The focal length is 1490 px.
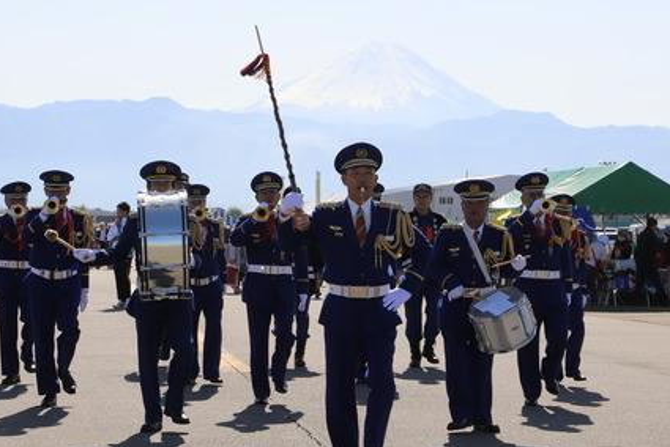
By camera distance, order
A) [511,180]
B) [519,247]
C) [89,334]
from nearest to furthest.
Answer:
1. [519,247]
2. [89,334]
3. [511,180]

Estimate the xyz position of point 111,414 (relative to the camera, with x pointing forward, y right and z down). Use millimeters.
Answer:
(11702, -1761, 1507)

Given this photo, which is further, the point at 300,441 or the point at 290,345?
the point at 290,345

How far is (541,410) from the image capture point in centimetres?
1221

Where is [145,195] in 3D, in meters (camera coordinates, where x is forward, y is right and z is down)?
(10.84, -1.38, -0.20)

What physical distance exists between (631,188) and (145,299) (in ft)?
74.9

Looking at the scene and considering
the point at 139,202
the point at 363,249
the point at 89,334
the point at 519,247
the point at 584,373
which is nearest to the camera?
the point at 363,249

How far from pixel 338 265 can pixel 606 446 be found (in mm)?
2458

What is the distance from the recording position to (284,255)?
512 inches

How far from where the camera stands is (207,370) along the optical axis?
553 inches

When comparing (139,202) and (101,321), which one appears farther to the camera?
(101,321)

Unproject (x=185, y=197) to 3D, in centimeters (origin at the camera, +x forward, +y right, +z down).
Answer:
(1092, -110, -19)

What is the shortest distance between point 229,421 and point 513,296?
236 cm

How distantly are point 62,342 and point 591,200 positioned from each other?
20.7 meters

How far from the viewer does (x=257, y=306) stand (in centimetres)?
1292

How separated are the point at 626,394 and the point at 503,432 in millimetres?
2842

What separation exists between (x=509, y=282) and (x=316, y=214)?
8.89 feet

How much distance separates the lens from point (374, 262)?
8982mm

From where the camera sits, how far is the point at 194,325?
1290cm

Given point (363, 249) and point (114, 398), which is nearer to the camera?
point (363, 249)

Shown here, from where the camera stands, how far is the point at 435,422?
37.0 ft

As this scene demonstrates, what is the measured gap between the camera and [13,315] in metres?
14.2

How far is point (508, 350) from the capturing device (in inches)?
423
